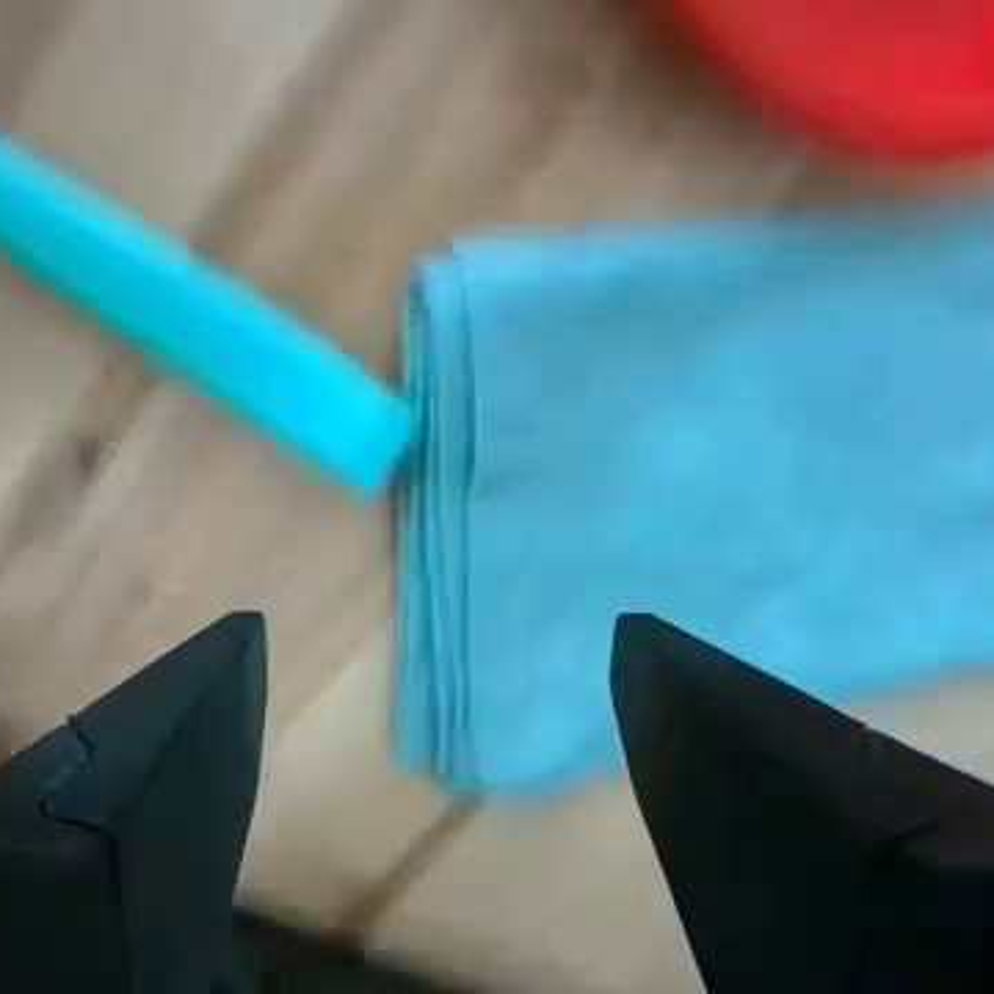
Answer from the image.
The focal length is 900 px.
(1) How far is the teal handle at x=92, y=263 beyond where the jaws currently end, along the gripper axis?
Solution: The forward distance from the fingertips along the gripper's pointing direction to the teal handle at x=92, y=263 is 53 mm.
